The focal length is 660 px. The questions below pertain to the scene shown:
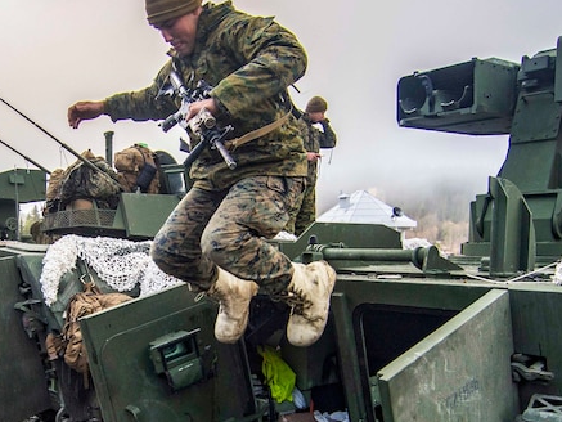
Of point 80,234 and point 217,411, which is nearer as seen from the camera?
point 217,411

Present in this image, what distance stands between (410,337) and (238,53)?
1.42 m

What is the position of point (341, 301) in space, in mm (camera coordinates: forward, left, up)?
(2538, -214, -348)

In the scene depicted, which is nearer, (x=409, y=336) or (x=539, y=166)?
(x=409, y=336)

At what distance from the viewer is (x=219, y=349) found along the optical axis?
2.98 metres

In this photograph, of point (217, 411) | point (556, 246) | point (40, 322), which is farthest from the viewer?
point (556, 246)

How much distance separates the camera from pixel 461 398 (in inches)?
70.3

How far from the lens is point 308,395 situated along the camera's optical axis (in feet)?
9.87

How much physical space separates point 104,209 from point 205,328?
2.82 metres

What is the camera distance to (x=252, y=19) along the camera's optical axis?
2.65 meters

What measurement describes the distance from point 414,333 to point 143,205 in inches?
116

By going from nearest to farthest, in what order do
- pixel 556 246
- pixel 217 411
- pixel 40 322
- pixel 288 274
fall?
pixel 288 274 < pixel 217 411 < pixel 40 322 < pixel 556 246

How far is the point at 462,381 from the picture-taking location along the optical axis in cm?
180

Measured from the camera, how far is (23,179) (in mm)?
9303

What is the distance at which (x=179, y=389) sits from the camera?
9.18 ft

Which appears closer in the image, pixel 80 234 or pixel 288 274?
pixel 288 274

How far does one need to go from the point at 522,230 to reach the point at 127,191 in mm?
3802

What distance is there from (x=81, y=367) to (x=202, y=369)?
115 centimetres

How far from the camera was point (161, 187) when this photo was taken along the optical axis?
6.05 metres

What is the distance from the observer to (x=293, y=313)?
8.07 ft

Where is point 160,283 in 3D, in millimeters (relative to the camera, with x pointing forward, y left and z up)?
(3595, 677, -405)

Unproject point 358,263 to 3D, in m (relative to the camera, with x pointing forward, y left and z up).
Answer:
(2.75, -0.29, -0.22)

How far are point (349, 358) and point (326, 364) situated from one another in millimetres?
461
